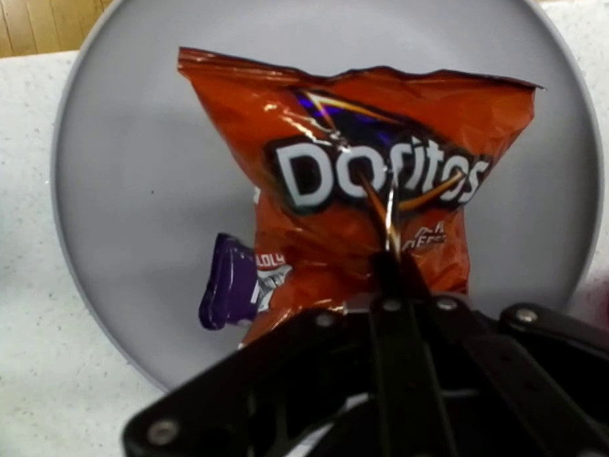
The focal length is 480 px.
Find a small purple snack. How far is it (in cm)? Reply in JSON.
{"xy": [228, 305], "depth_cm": 23.8}
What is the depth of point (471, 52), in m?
0.217
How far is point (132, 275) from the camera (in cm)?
26.6
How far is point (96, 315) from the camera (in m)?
0.262
